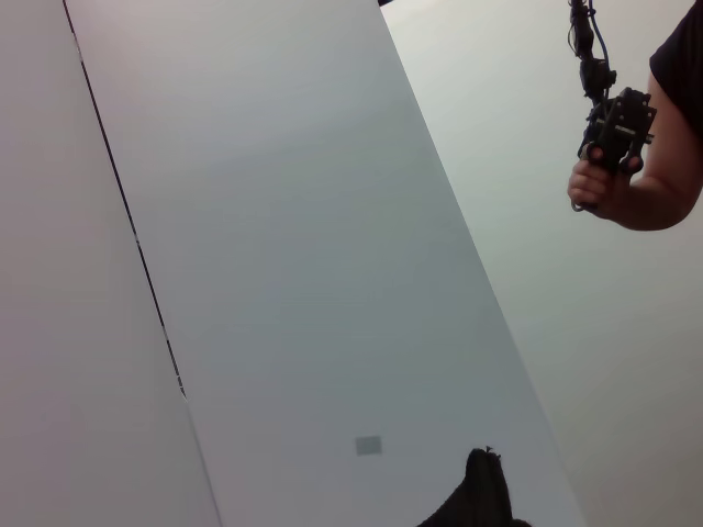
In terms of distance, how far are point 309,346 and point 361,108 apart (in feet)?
1.02

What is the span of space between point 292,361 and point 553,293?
1.14 meters

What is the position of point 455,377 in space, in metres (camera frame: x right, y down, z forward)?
(0.130, 0.129, 0.784)

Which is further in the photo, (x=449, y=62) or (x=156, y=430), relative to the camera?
(x=449, y=62)

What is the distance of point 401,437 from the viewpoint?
0.78 m

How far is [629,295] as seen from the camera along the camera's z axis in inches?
68.15

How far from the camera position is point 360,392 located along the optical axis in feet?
2.62

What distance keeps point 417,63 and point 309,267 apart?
4.405 ft

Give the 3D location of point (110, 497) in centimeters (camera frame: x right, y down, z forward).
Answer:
(-22.1, 21.8, 63.7)

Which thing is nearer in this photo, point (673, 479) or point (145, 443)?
point (145, 443)

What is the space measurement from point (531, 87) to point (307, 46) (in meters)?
1.19

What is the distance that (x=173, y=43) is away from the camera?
3.022 feet

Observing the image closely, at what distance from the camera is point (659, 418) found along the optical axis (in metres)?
1.68

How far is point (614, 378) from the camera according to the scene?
1.71 meters

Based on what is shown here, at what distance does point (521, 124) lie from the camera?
6.193ft

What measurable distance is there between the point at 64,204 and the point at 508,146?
1.39 m

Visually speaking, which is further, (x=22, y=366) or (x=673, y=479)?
(x=673, y=479)

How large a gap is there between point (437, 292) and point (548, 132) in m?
1.22

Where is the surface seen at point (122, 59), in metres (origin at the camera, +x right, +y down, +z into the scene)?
(-0.306, -0.286, 0.932)

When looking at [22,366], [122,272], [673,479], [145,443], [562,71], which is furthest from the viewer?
[562,71]

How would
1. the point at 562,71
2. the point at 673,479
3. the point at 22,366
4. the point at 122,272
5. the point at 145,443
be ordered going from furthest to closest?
the point at 562,71
the point at 673,479
the point at 122,272
the point at 145,443
the point at 22,366

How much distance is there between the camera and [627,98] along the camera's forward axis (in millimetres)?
820

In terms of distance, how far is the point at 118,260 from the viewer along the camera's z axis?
2.714ft
